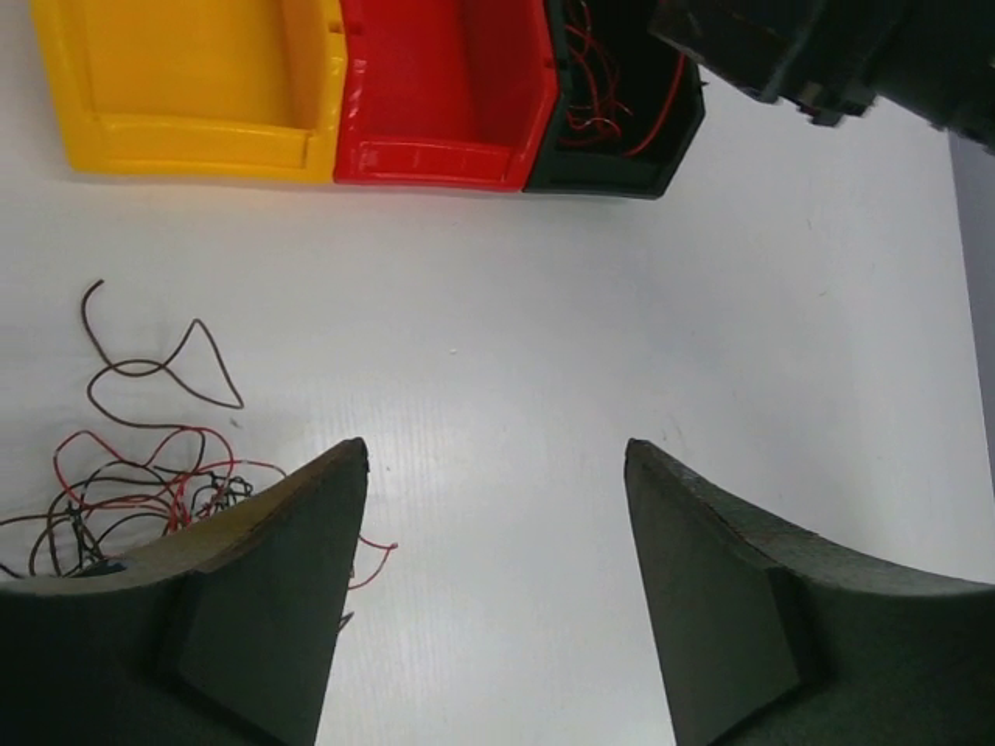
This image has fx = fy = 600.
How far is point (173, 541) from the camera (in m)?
0.085
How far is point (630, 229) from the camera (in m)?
0.459
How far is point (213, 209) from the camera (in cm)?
32.1
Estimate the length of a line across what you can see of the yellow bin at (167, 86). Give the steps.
Actual size ≈ 12.3 cm
Edge pixels: (52, 90), (342, 90)
Apparent size = 342 - 52 = 290 px
